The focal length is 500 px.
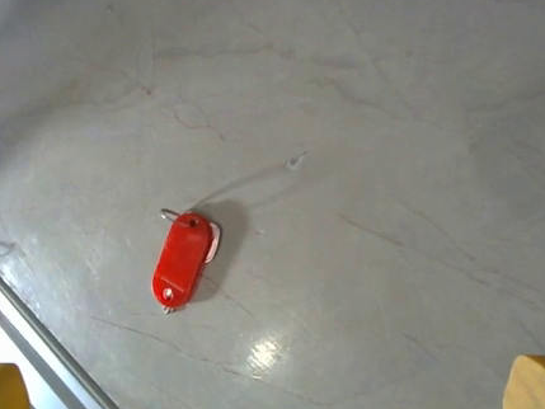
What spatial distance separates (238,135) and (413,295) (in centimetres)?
10.4

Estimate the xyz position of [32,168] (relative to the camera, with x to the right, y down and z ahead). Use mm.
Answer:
(-142, -21, 290)

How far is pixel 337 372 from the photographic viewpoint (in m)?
0.213

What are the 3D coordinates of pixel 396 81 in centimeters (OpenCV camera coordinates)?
(5.0, -4.9, 20.0)

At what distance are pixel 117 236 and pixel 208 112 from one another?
84 millimetres

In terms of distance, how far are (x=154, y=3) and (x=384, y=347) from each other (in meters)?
0.197

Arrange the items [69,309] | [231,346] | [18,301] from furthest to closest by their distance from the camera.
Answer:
[18,301]
[69,309]
[231,346]

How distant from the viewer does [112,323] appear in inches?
10.45

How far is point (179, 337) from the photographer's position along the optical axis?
0.247 meters

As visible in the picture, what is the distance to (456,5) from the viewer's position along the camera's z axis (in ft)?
0.625

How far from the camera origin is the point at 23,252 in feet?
0.964

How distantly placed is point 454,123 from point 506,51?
3.1 centimetres

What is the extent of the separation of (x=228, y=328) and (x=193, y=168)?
3.08 inches

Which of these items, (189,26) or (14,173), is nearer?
(189,26)

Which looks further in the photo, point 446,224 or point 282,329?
point 282,329

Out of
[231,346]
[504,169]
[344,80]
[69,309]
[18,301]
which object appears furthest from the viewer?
[18,301]

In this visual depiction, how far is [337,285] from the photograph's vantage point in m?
0.212

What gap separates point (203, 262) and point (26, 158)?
0.138 metres

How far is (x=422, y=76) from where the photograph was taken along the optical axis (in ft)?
0.644

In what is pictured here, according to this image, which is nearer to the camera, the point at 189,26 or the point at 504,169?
the point at 504,169

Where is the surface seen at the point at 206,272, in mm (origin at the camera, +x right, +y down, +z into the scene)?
(-32, 33, 239)

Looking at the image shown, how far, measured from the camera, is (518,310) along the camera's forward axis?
18.4 cm

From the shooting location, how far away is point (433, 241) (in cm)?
19.6
